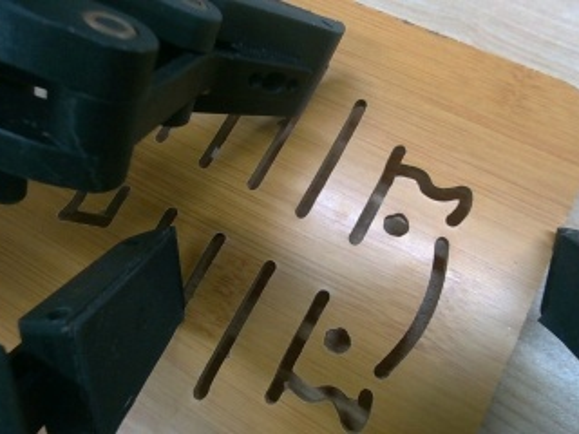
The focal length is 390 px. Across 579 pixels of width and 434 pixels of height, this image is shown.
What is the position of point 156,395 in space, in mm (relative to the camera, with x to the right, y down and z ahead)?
(-28, 38, 87)

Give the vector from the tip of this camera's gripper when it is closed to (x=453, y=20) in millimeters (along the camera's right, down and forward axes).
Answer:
(37, -75, 20)

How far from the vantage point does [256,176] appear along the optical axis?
9.7cm

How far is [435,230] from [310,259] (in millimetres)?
28

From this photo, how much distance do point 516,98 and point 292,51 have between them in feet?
0.174

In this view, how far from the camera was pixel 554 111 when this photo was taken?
8.5cm

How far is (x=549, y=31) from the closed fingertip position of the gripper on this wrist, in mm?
98

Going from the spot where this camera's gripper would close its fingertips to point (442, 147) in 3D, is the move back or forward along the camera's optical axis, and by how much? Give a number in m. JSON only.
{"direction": "back", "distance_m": 0.023}

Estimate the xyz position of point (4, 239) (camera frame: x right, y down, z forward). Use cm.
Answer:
(-7.1, 0.6, 10.5)

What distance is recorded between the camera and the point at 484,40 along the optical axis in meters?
0.127

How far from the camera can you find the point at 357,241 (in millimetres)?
87

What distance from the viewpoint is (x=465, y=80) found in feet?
0.297

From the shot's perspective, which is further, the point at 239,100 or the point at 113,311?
the point at 239,100

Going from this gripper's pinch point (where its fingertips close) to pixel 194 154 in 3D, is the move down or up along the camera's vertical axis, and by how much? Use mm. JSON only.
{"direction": "up", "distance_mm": 22}

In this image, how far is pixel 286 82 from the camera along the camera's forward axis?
9.1 centimetres

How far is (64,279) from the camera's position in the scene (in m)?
0.099

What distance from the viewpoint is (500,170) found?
0.084m

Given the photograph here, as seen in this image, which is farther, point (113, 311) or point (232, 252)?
point (232, 252)

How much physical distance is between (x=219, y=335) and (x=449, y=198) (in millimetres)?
59

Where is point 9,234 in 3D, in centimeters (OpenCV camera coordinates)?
(-7.0, 0.4, 10.5)

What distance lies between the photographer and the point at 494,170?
84mm

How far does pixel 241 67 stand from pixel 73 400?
0.205 feet

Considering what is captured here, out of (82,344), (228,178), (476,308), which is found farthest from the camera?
(228,178)

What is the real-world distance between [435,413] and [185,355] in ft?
0.176

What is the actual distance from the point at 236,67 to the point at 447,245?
0.187 ft

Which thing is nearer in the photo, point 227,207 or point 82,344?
point 82,344

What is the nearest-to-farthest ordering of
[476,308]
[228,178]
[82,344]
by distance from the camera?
1. [82,344]
2. [476,308]
3. [228,178]
